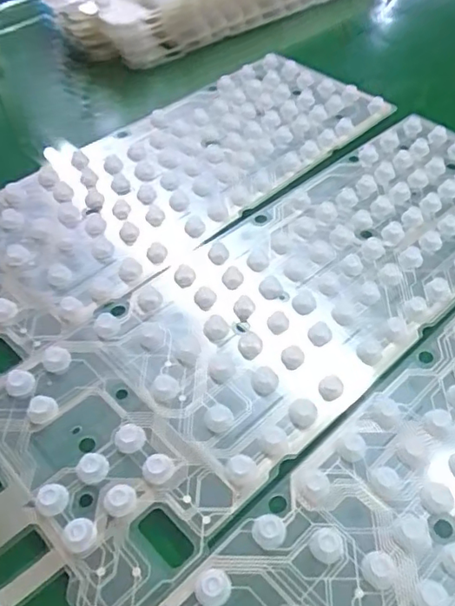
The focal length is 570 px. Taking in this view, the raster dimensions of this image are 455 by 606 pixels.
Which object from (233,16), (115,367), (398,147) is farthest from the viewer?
(233,16)

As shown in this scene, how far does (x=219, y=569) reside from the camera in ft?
0.658

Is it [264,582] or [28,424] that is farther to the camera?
[28,424]

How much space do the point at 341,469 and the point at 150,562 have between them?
0.264 ft

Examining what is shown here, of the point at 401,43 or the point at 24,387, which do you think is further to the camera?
the point at 401,43

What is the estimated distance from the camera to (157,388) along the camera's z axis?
24.8 centimetres

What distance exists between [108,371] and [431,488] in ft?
0.480

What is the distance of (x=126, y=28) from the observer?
416mm

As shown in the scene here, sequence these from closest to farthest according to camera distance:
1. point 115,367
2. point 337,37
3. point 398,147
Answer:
point 115,367 < point 398,147 < point 337,37

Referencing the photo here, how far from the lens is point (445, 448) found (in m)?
0.227

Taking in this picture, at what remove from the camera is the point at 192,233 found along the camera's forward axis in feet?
1.036

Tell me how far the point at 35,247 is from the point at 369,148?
0.214 m

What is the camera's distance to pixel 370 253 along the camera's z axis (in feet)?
0.989

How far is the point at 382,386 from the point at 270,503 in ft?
0.240

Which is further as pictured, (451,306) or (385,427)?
(451,306)

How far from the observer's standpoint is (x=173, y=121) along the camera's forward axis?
384 millimetres

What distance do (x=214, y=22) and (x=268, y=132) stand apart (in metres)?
0.146

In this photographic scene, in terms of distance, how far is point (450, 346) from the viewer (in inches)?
10.28

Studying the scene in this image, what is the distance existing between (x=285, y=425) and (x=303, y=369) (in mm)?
31

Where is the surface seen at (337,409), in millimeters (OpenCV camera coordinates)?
(48, 46, 241)

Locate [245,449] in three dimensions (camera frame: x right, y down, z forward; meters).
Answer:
(0.007, 0.060, 0.229)

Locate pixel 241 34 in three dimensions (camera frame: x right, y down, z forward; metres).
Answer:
(0.013, -0.226, 0.484)

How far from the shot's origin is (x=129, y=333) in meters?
0.269
